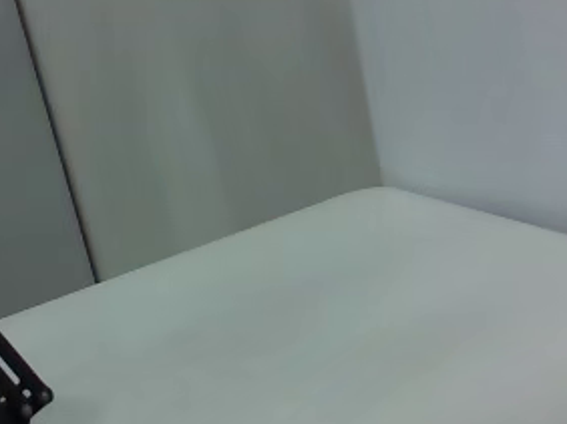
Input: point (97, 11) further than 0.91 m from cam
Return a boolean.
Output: True
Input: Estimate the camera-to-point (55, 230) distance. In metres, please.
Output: 1.88 m
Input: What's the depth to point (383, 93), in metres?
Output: 0.89 m
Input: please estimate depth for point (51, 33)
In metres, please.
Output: 1.71 m
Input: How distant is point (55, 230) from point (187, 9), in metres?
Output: 0.61 m
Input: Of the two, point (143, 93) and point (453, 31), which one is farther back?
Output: Point (143, 93)
